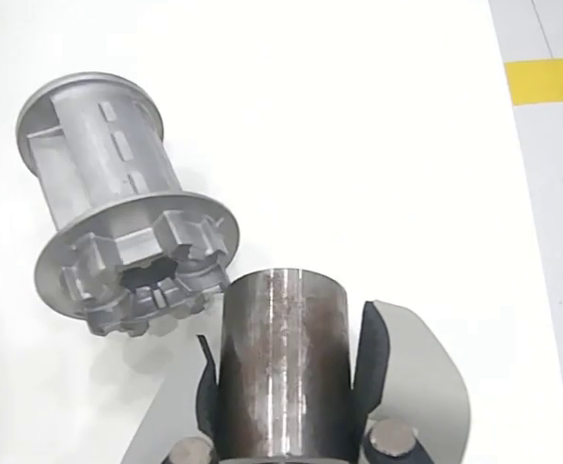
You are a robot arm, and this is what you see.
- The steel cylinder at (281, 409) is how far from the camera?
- 9.7 cm
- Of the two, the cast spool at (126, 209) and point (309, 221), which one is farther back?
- Point (309, 221)
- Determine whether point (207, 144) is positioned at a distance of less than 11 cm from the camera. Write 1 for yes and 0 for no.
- 0
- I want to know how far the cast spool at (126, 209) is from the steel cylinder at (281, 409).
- 6.1 cm
